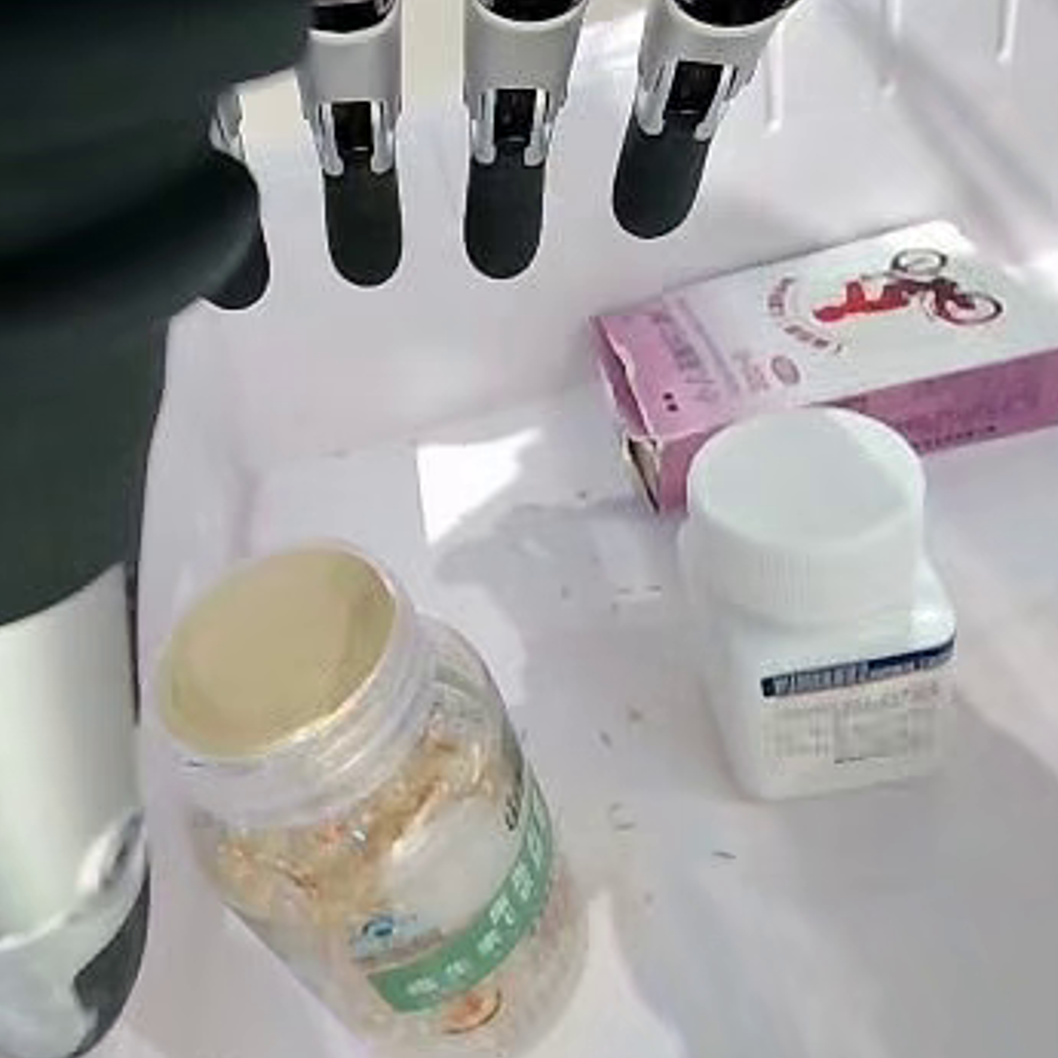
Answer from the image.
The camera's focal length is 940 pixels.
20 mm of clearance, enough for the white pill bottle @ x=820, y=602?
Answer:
Nope.
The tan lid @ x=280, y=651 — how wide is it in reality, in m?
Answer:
0.034 m
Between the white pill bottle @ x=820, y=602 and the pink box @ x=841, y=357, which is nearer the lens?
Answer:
Should be the white pill bottle.
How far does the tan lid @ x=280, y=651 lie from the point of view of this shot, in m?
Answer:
Estimated at 0.131 m.
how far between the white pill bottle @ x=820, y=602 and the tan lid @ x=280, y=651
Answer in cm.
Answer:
About 8.6 cm apart.
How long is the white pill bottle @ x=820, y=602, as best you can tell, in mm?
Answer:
It's about 75 mm long.
